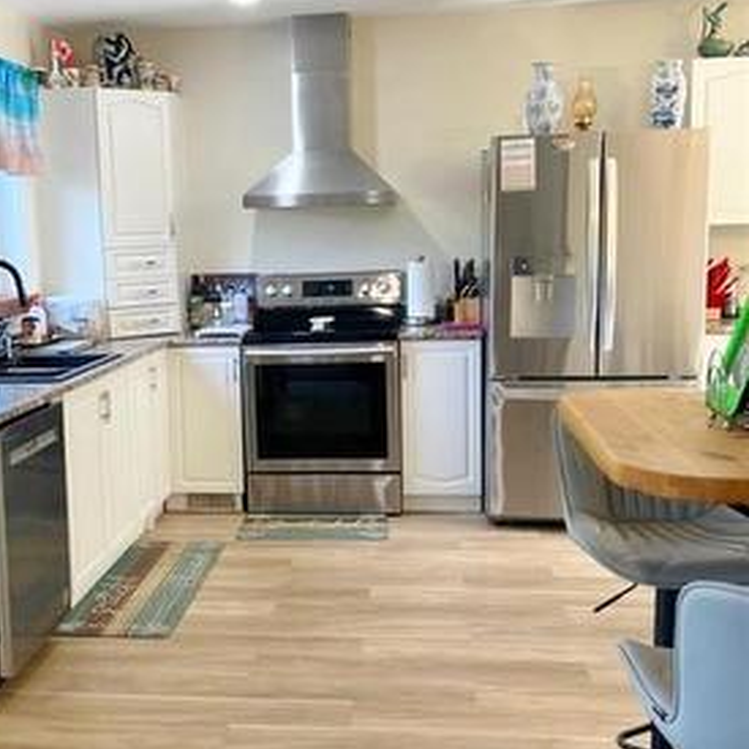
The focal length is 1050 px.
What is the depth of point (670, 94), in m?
4.697
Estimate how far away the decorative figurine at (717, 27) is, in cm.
477.3
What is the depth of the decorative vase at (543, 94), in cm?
462.9
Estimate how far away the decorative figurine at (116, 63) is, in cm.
509.0
